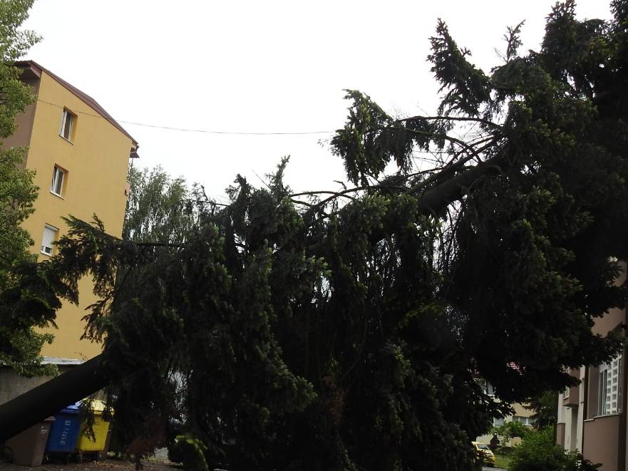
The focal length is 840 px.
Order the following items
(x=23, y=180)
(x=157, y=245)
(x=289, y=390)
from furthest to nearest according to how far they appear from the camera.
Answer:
1. (x=23, y=180)
2. (x=157, y=245)
3. (x=289, y=390)

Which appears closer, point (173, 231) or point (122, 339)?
point (122, 339)

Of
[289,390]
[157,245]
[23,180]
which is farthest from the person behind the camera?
[23,180]

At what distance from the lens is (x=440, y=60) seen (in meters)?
13.1

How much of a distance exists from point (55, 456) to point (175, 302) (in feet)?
28.3

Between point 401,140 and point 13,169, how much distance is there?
9133 mm

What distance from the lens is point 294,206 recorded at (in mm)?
10539

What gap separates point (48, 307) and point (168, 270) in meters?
2.19

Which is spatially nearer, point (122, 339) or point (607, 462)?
point (122, 339)

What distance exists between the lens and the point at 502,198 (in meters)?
11.3

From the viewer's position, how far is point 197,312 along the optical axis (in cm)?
976

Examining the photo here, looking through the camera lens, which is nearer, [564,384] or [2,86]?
[564,384]

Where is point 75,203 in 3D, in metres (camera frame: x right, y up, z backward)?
(-8.55, 1.16, -29.58)

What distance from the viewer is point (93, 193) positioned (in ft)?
101

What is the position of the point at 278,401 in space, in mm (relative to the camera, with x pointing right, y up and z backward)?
(-405, -1883, -9418)

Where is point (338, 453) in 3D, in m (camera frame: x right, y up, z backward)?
(0.30, -2.62, -9.99)

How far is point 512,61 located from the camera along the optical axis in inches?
512

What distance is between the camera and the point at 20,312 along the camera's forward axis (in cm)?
1096

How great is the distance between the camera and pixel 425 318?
10.8 m

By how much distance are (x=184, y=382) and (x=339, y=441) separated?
2.01m

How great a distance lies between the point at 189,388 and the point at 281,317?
142 centimetres

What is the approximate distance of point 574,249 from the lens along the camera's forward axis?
470 inches

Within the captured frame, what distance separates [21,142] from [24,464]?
13689mm
